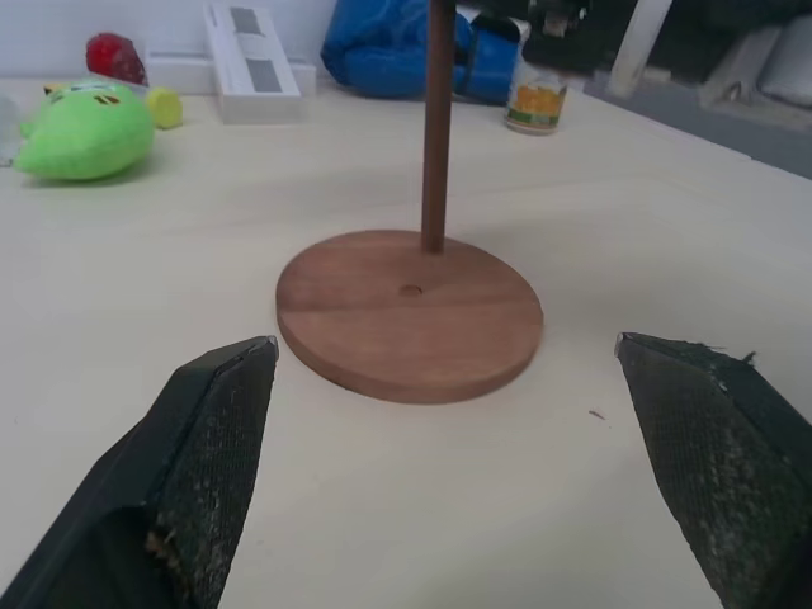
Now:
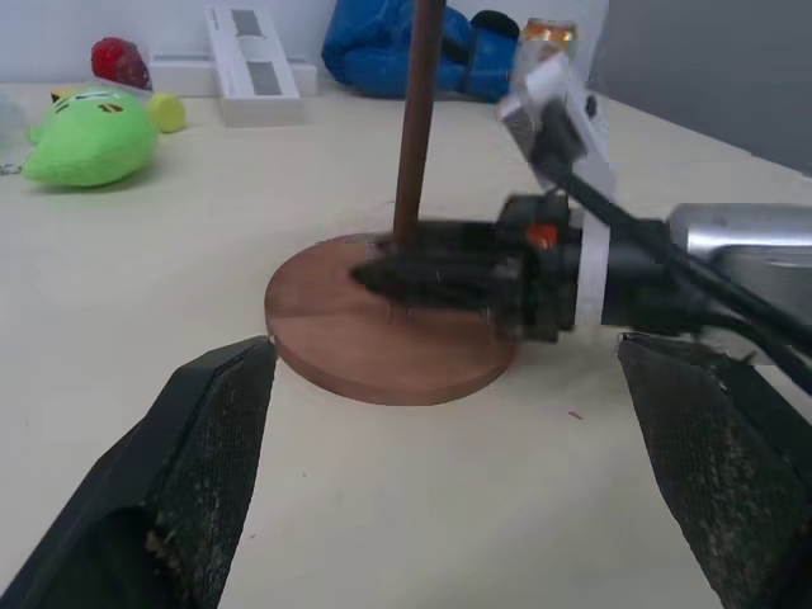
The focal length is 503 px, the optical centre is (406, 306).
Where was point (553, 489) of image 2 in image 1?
[586, 490]
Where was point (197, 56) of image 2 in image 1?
[194, 54]
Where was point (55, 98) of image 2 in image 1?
[48, 91]
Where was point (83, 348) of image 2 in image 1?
[79, 344]
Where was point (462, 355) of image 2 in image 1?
[482, 352]
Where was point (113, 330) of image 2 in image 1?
[112, 325]
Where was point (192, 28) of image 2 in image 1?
[189, 26]
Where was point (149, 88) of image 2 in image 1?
[145, 84]
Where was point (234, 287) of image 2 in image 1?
[238, 282]
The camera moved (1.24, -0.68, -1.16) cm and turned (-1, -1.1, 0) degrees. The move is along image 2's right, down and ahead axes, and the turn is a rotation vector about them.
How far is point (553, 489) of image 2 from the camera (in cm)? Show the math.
In image 1: (586, 490)
Lens distortion: small
Without the rotation = (586, 490) rotated by (1, 1.1, 0) degrees = (596, 481)
Parallax in x = 596 − 553 = 43 px
Pixels from centre = 596 − 406 = 190 px
Depth = (focal length × move right − pixels from centre × move ahead) / parallax = (503 × 1.24 − 190 × (-1.16)) / 43 = (623.72 − (-220.4)) / 43 = 844.12 / 43 = 19.6 cm
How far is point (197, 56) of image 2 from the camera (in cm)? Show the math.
In image 1: (194, 54)
Lens distortion: small
Without the rotation = (194, 54) rotated by (1, 1.1, 0) degrees = (203, 45)
Parallax in y = 45 − 56 = -11 px
Pixels from centre = 45 − 306 = -261 px
Depth = (focal length × move down − pixels from centre × move ahead) / parallax = (503 × (-0.68) − (-261) × (-1.16)) / (-11) = (-342.04 − 302.76) / (-11) = -644.8 / (-11) = 58.6 cm
